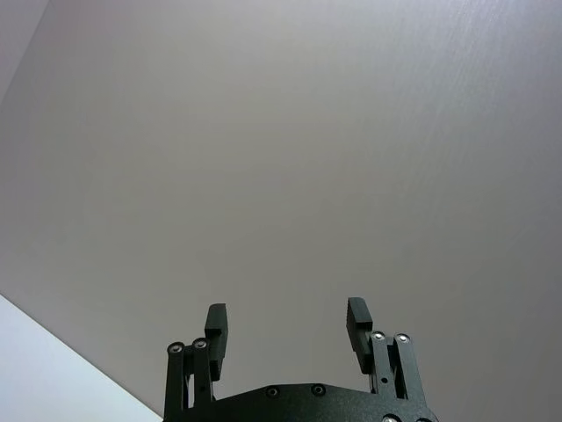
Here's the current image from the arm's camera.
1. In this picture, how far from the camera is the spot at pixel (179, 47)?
around 52.9 cm
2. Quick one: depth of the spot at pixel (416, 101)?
around 39.3 cm
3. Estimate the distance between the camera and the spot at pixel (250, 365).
around 39.9 cm
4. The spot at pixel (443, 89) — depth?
around 38.5 cm
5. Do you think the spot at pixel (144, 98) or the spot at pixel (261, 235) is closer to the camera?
the spot at pixel (261, 235)
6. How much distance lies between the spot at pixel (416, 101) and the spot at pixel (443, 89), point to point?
around 3.1 cm
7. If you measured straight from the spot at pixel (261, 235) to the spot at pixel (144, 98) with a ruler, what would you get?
around 29.7 cm
